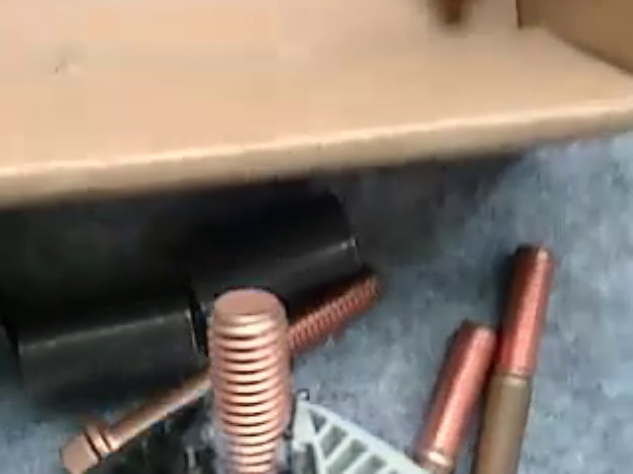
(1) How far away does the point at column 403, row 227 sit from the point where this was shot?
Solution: 19.8 centimetres
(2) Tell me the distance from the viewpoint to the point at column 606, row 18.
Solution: 16.6 centimetres
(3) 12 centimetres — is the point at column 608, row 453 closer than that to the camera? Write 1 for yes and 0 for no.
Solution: 0
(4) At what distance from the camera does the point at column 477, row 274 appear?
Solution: 20.0 centimetres
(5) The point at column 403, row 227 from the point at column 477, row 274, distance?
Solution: 2.0 centimetres
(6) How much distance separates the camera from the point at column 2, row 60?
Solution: 18.2 centimetres
